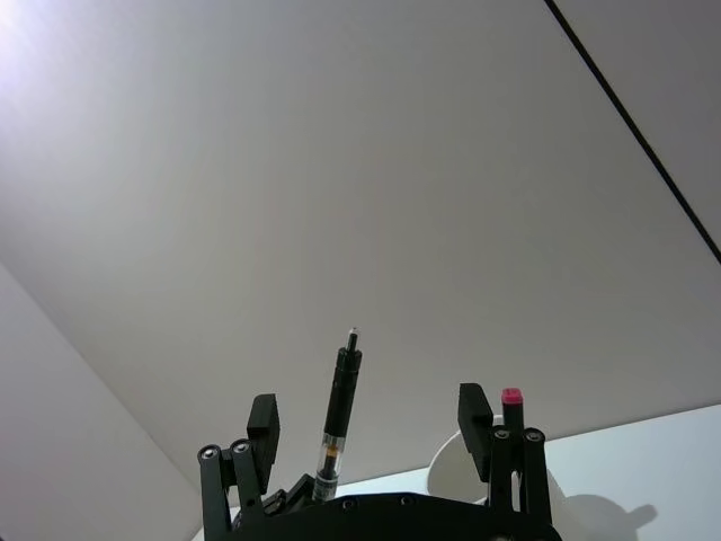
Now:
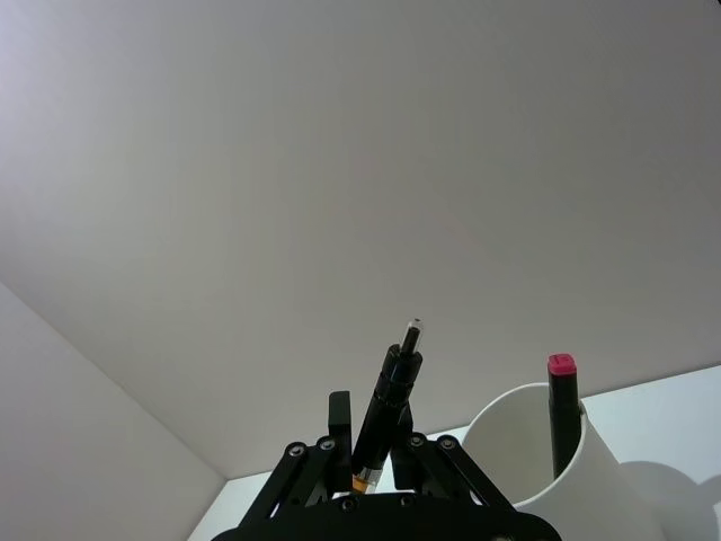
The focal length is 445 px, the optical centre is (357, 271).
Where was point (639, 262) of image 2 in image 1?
[589, 323]
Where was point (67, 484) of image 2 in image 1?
[68, 493]
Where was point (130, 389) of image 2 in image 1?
[135, 409]
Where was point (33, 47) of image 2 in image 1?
[112, 110]
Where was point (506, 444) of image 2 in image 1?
[470, 466]
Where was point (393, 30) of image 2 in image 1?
[402, 129]
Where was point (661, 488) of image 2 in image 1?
[599, 516]
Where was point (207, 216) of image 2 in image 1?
[235, 256]
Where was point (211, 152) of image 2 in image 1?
[246, 204]
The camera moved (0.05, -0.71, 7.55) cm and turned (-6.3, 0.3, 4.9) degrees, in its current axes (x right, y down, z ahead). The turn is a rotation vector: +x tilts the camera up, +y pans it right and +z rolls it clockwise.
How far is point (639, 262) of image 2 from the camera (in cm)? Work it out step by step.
In image 1: (589, 323)
Lens distortion: small
Without the rotation = (589, 323) rotated by (6.3, -0.3, -4.9) degrees = (587, 254)
Disparity in x = 587 - 639 = -52 px
Pixels from centre = 587 - 357 = 230 px
Depth = (focal length * move right - pixels from centre * move ahead) / disparity = (445 * 0.05 - 230 * 7.55) / (-52) = (22.25 - 1736.5) / (-52) = -1714.25 / (-52) = 33.0 cm
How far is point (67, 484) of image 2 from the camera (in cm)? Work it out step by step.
In image 1: (68, 493)
Lens distortion: small
Without the rotation = (68, 493) rotated by (6.3, -0.3, -4.9) degrees = (96, 458)
Disparity in x = 96 - 67 = 29 px
Pixels from centre = 96 - 357 = -261 px
Depth = (focal length * move right - pixels from centre * move ahead) / disparity = (445 * 0.05 - (-261) * 7.55) / 29 = (22.25 - (-1970.55)) / 29 = 1992.8 / 29 = 68.7 cm
